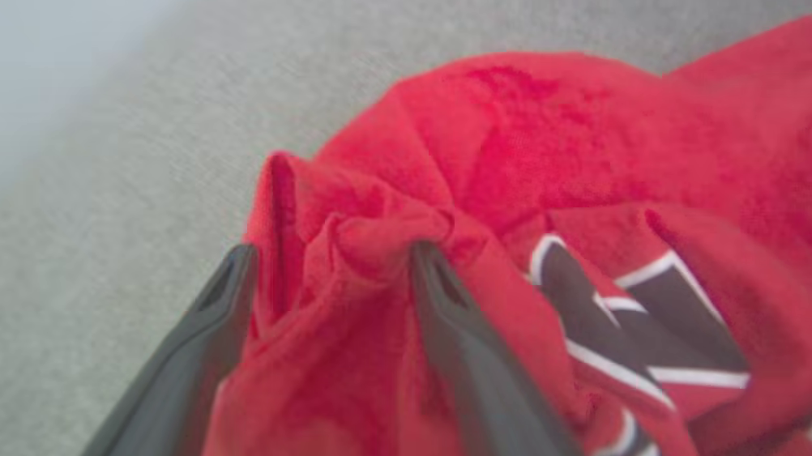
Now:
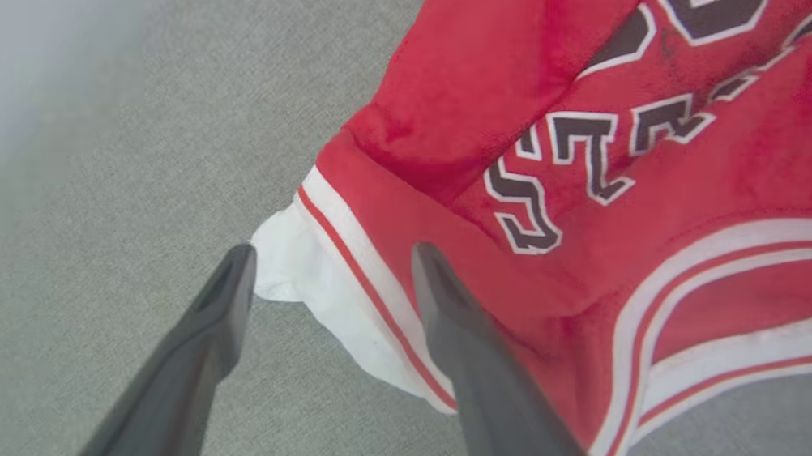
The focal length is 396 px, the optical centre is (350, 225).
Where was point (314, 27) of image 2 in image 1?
out of view
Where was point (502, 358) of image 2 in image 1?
on the gripper
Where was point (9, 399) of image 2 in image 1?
out of view
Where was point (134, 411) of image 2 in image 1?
on the gripper
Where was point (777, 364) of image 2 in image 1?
out of view
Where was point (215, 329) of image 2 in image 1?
on the gripper
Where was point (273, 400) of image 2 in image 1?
out of view
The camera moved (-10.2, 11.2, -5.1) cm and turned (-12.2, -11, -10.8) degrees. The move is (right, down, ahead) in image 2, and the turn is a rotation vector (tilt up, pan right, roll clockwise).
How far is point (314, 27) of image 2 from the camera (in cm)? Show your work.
Match in image 1: out of view, so can't triangulate
Depth by eye ≈ 22.6 cm
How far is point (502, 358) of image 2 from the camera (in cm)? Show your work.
Match in image 1: it moves with the camera, so can't triangulate
Depth by eye ≈ 7.0 cm
